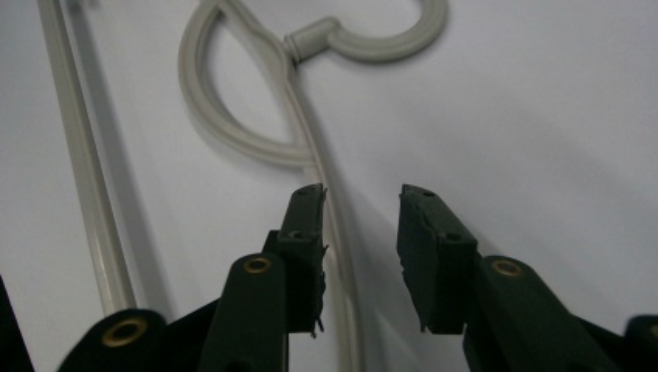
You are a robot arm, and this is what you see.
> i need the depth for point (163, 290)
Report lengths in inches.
5.3
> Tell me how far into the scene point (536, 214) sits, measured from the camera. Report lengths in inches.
5.0
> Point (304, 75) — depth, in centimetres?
16.3
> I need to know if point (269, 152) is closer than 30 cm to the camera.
yes
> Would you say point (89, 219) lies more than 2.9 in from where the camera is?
yes
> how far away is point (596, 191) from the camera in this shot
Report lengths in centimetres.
12.6
